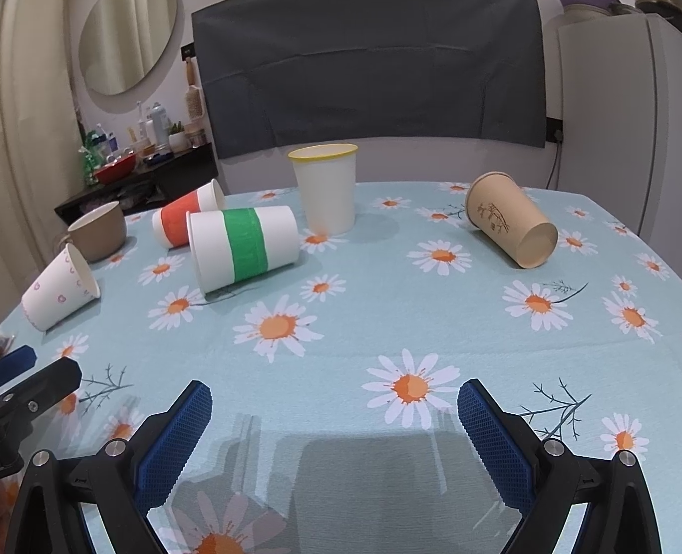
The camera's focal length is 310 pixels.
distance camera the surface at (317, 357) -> Maybe 18.7 cm.
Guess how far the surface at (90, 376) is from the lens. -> The depth is 17.7 cm.
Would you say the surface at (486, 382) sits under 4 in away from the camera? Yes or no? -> no
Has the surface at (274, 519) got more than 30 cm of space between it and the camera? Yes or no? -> no
